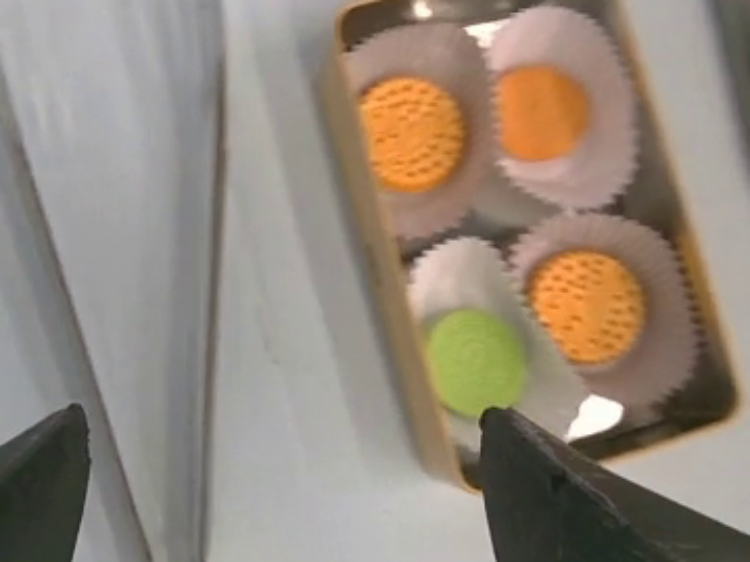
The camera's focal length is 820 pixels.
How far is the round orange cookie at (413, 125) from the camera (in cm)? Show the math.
True span ≈ 4.8 cm
Opposite edges: (403, 78), (427, 188)
Apparent span = sqrt((427 - 403)^2 + (188 - 78)^2) = 113 px
Depth = focal length * true span / apparent span = 820 * 4.8 / 113 = 34.8 cm
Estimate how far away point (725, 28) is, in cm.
36.3
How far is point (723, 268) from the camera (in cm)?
35.8
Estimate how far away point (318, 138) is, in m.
0.350
